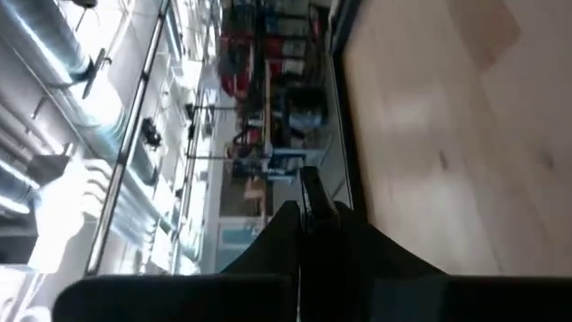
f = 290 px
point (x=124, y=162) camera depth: 359cm
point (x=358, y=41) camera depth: 54cm
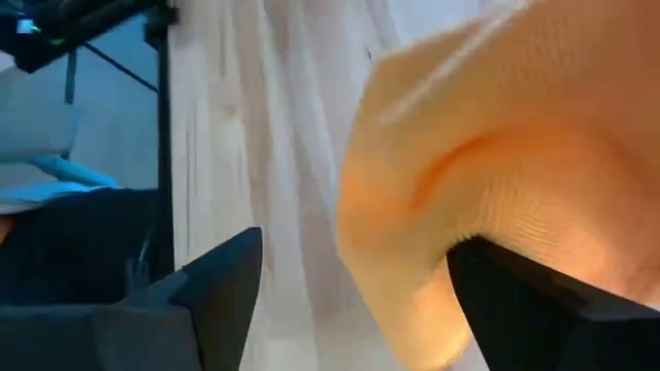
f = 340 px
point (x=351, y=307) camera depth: 27cm
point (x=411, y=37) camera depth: 32cm
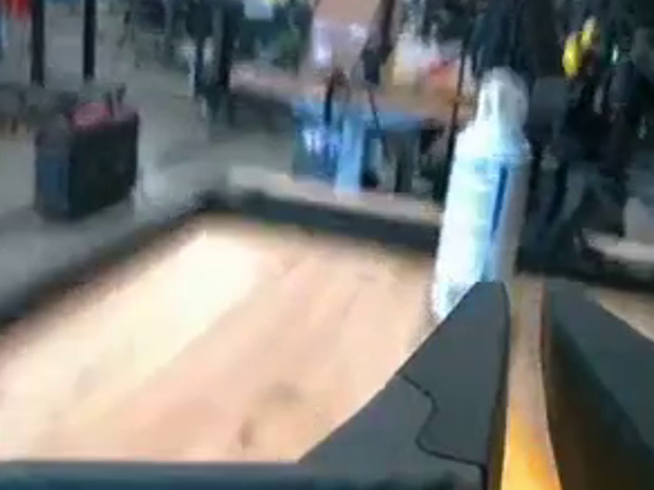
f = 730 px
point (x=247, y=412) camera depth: 50cm
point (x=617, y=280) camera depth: 74cm
